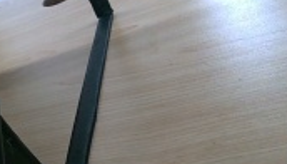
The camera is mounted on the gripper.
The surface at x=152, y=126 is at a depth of 19 centimeters.
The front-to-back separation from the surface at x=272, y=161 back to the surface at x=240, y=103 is 3 centimeters.
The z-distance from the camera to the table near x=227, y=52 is 22 centimeters.
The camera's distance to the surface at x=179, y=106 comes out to 20 centimeters.
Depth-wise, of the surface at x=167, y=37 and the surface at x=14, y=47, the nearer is the surface at x=167, y=37.
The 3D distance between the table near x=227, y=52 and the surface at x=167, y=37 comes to 5 centimeters.
